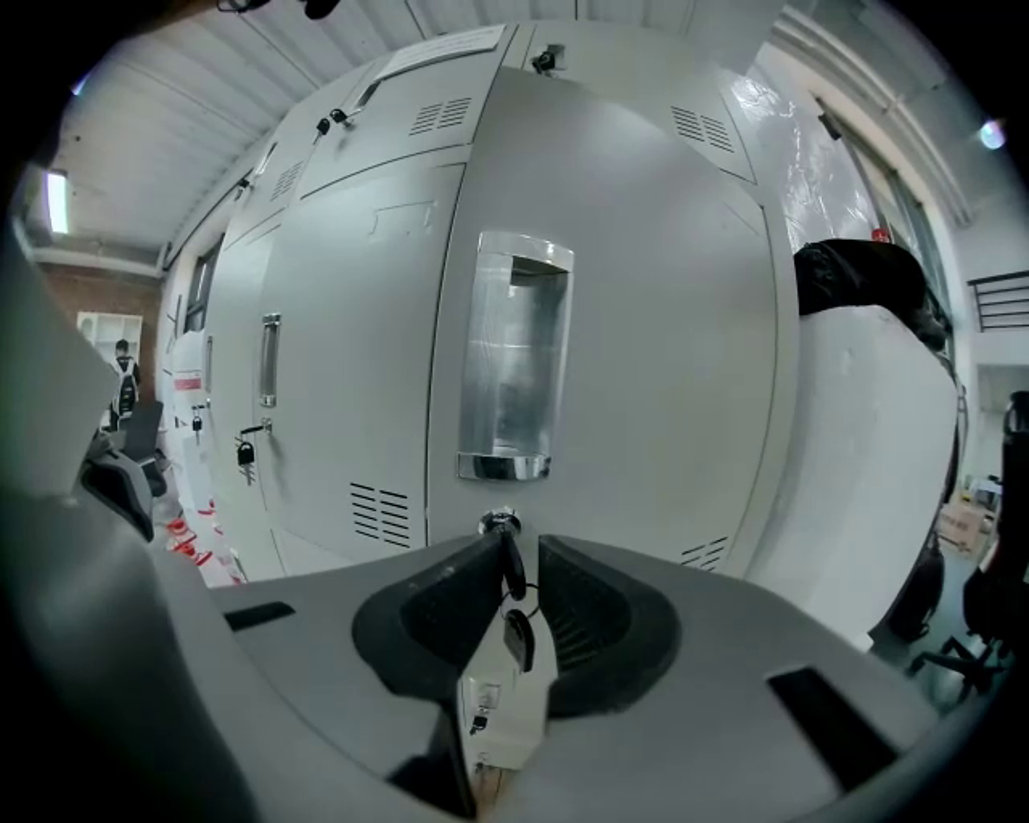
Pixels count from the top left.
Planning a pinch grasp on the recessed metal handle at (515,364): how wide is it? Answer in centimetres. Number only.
7.7
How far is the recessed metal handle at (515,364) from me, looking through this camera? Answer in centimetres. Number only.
18.1
